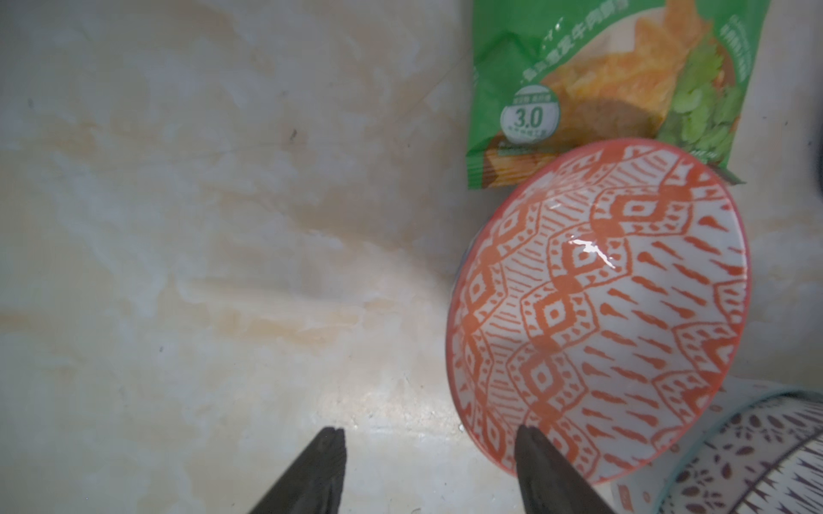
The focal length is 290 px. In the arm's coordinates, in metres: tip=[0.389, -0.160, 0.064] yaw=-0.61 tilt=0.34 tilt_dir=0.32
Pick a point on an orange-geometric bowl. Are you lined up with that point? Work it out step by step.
Orange-geometric bowl: at (598, 309)
Going straight down, the gripper lands at: (397, 355)
Gap right in the image ≈ 0.094 m
Gap up in the image ≈ 0.022 m
Image right, in the arm's axes = (cos(yaw), sin(yaw)) = (cos(-0.61), sin(-0.61)) = (0.820, -0.573)
Image up, in the arm's axes = (-sin(yaw), cos(yaw)) = (0.573, 0.820)
Move = gap right × image right + gap up × image up = 0.094 × (0.820, -0.573) + 0.022 × (0.573, 0.820) = (0.090, -0.036) m
New position = tip + move = (0.389, -0.160) + (0.090, -0.036) = (0.479, -0.196) m
Length of the move = √(0.090² + (-0.036)²) = 0.097 m
Lined up (within 0.02 m)? 0.097 ≥ 0.02, so no
